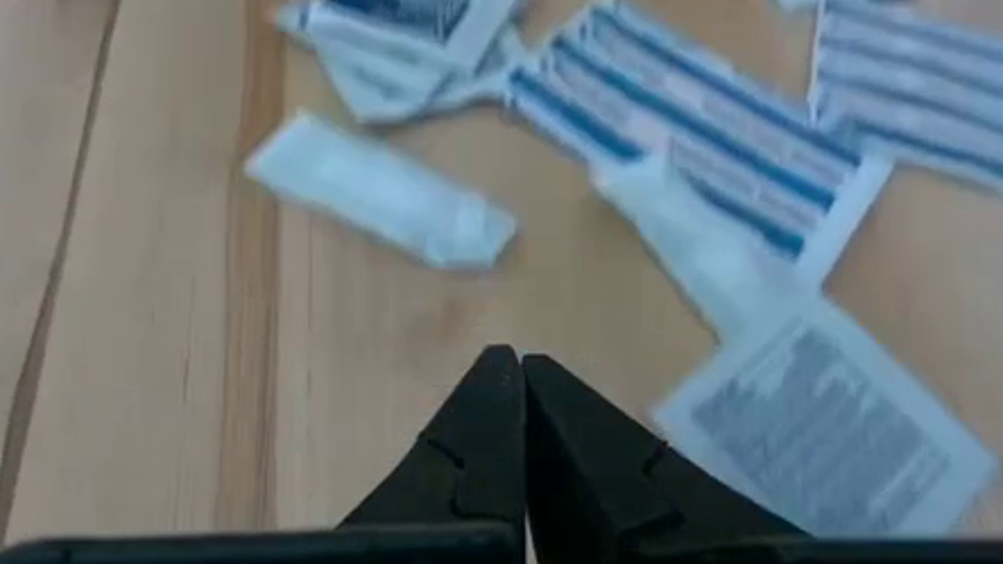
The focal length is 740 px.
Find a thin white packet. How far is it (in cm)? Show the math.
Position in the image: (327, 168)
Edge pixels: (267, 140), (501, 248)
Span in the image = sqrt((501 - 267)**2 + (248 - 140)**2) = 258 px
True span ~ 6.0 cm
Distance = focal length * true span / span in the image = 740 * 6.0 / 258 = 17.2 cm
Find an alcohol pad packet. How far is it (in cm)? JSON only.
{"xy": [920, 94], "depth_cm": 19.4}
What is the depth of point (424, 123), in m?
0.18
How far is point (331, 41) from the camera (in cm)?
18.9
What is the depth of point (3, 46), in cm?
18.2
